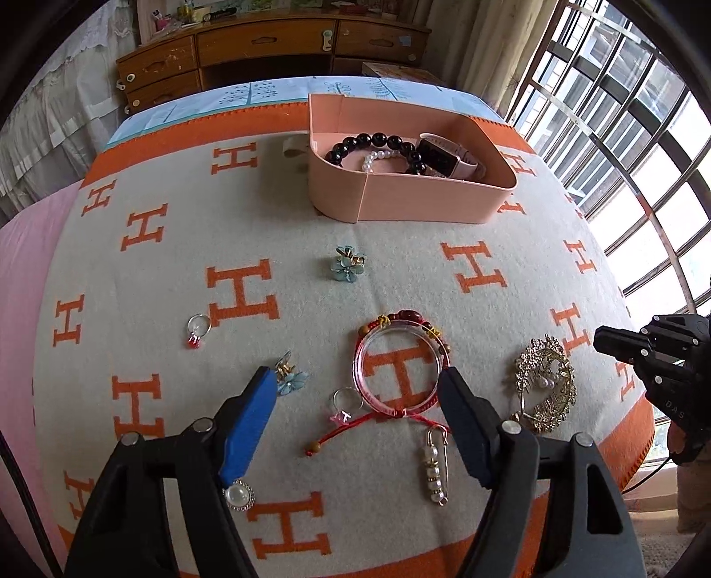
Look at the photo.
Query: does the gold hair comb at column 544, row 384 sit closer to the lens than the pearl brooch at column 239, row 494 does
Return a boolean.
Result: false
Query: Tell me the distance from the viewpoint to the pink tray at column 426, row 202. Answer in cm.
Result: Approximately 18.8cm.
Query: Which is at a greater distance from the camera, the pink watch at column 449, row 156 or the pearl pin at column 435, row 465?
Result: The pink watch is farther.
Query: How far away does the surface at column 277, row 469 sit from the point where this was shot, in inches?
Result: Roughly 5.0in.
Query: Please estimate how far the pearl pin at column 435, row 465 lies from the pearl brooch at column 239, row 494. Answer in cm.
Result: Roughly 11.3cm in a straight line.
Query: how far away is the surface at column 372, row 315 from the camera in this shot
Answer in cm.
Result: It's about 17.1cm away.
